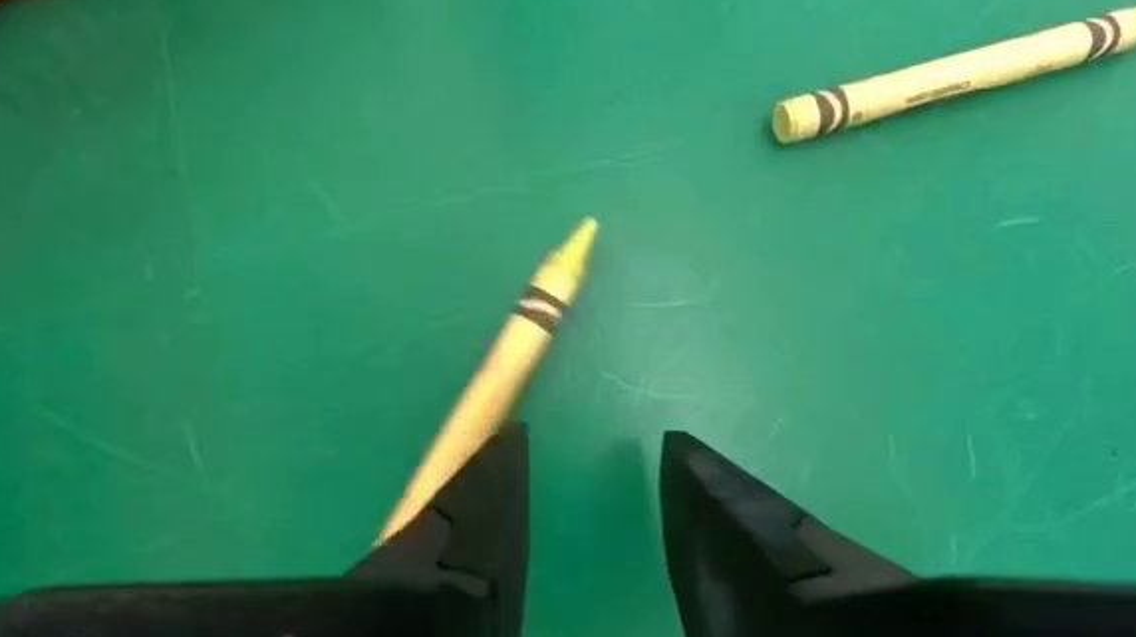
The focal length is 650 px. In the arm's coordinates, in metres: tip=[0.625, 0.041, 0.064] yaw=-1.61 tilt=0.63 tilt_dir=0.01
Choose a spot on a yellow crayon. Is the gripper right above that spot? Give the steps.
Yellow crayon: pixel (499, 368)
Where the gripper would land: (594, 471)
Offset right in the image ≈ -0.018 m
Offset up in the image ≈ 0.018 m
Image right, in the arm's axes = (cos(yaw), sin(yaw)) = (cos(-1.61), sin(-1.61)) = (-0.039, -0.999)
Image up, in the arm's axes = (-sin(yaw), cos(yaw)) = (0.999, -0.039)
Move = offset right × image right + offset up × image up = -0.018 × (-0.039, -0.999) + 0.018 × (0.999, -0.039) = (0.019, 0.017) m
Target = tip + move = (0.625, 0.041) + (0.019, 0.017) = (0.644, 0.058) m
Length of the move = √(0.019² + 0.017²) = 0.025 m
Lined up (within 0.02 m)? 0.025 ≥ 0.02, so no
